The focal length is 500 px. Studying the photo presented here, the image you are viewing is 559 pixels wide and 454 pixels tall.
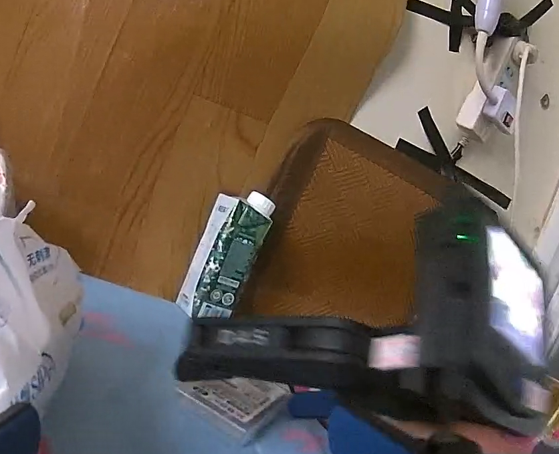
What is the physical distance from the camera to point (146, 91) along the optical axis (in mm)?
460

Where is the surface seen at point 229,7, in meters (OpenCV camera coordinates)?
(-0.041, -0.219, 0.460)

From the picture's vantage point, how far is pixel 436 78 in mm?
588

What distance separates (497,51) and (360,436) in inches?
22.96

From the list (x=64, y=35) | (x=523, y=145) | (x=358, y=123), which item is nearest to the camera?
(x=64, y=35)

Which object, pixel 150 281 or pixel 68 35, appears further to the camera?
pixel 150 281

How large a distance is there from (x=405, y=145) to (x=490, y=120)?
117 millimetres

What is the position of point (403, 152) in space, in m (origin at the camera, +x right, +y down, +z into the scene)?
(0.151, -0.091, 0.589)

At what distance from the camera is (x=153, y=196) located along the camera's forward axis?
493mm

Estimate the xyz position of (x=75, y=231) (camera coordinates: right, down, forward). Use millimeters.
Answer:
(-201, 2, 466)

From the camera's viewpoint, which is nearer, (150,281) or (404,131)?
(150,281)

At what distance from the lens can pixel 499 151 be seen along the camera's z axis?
661 mm

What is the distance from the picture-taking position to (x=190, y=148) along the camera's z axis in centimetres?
49.4

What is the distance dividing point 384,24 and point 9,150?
41.4cm

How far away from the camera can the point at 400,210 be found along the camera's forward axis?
0.58 meters

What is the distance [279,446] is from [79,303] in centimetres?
14.4

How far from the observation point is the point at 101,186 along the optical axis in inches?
18.47

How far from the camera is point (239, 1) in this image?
18.12 inches

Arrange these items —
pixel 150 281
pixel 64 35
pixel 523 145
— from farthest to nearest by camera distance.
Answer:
1. pixel 523 145
2. pixel 150 281
3. pixel 64 35

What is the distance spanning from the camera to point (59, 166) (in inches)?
17.59

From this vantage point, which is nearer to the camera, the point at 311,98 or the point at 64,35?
the point at 64,35

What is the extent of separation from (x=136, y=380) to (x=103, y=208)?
9.57 inches

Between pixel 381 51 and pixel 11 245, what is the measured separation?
0.46m
